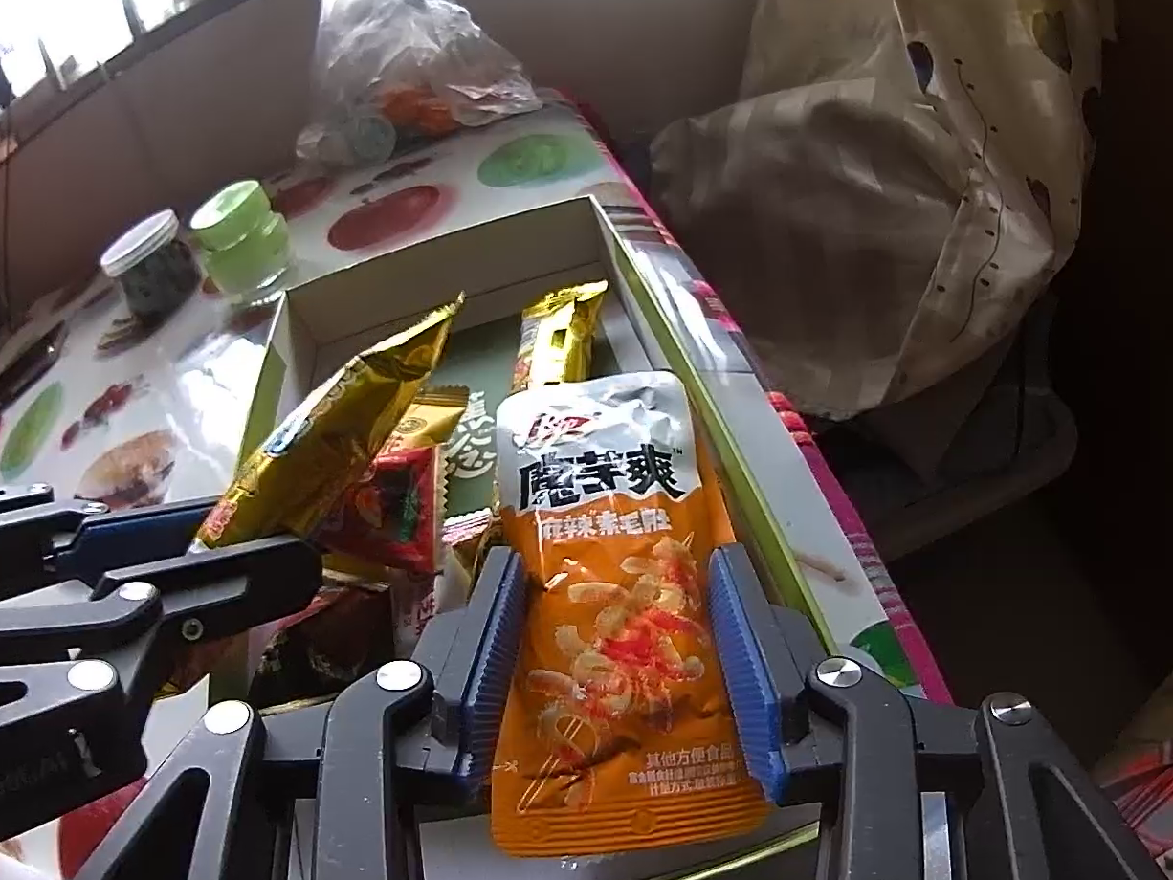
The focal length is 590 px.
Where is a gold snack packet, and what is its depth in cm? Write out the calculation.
Pixel: (558, 325)
Edge pixels: (521, 330), (592, 343)
Apparent size = sqrt((592 - 521)**2 + (343 - 330)**2) = 72 px
Real size ~ 2.6 cm
Distance = focal length * real size / apparent size = 590 * 2.6 / 72 = 21.3 cm
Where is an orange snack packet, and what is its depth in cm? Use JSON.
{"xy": [616, 744], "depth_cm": 9.6}
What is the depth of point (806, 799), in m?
0.065
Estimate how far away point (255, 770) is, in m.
0.057
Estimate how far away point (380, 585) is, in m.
0.144
